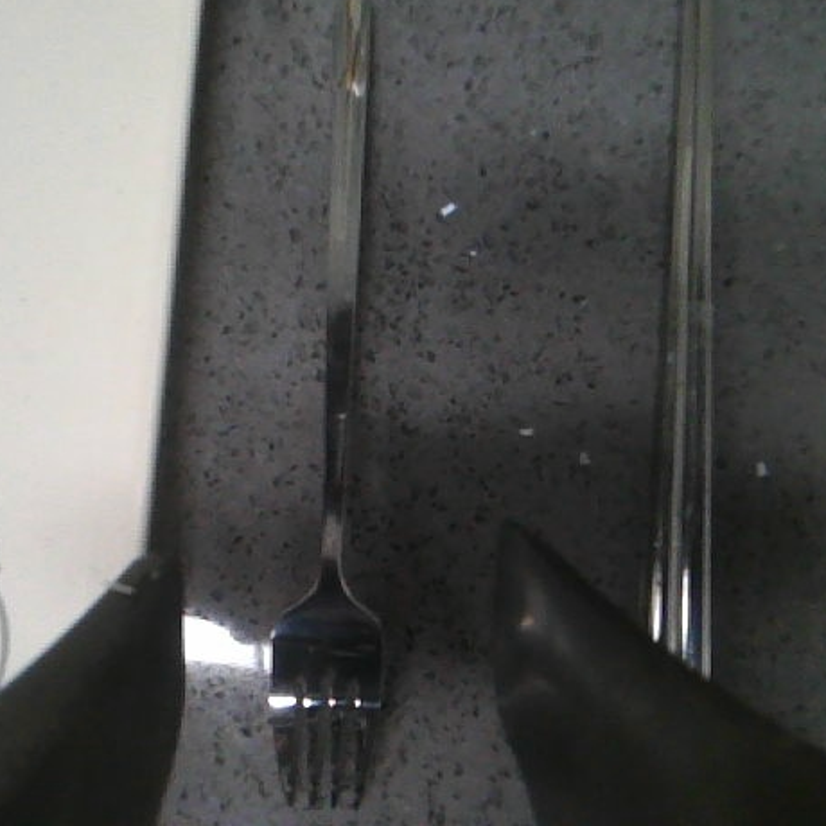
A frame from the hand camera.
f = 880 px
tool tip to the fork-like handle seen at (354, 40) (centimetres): 15
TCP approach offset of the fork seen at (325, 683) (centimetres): 6
